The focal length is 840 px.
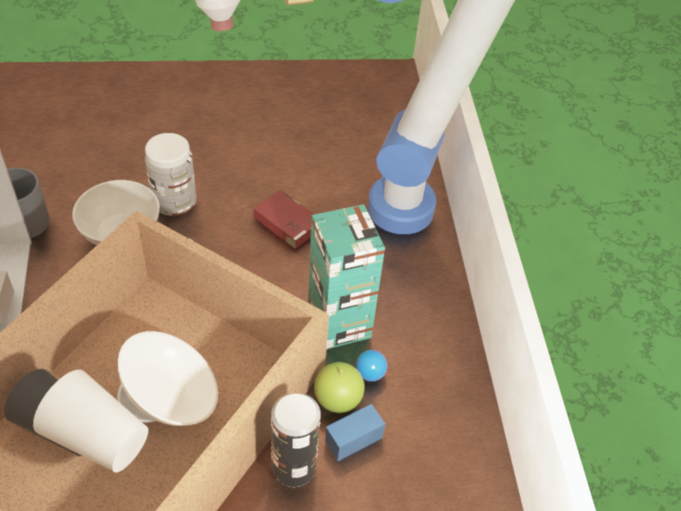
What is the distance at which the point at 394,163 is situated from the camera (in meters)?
1.17

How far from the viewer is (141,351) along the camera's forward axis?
102.1 centimetres

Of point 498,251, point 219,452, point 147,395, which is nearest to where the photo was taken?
point 219,452

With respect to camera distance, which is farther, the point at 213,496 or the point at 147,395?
the point at 147,395

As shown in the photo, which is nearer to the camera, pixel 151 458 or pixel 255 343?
pixel 151 458

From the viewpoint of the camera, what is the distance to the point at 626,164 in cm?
240.5

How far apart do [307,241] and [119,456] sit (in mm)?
465

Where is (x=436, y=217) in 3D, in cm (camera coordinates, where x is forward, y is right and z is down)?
(128.8, 14.8, -5.9)

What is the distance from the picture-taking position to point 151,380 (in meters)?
1.01

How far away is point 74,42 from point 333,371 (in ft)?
6.45

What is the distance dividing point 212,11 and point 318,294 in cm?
39.5

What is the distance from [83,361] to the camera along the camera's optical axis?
1081mm

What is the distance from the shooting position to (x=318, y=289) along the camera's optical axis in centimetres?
107.4

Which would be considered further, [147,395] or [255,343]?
[255,343]

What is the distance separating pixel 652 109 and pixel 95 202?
1.92m

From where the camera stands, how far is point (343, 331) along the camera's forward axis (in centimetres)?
110.0

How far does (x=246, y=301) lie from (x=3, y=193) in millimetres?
367

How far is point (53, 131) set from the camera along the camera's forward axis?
1.36 metres

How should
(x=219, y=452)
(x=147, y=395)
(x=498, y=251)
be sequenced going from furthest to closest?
(x=498, y=251) → (x=147, y=395) → (x=219, y=452)

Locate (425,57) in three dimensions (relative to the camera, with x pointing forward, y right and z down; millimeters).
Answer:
(1447, 147, -343)

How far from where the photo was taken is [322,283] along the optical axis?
104.3 centimetres

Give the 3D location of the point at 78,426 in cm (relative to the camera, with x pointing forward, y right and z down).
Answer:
(88.1, -27.5, 18.0)

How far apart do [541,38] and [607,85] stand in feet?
0.96
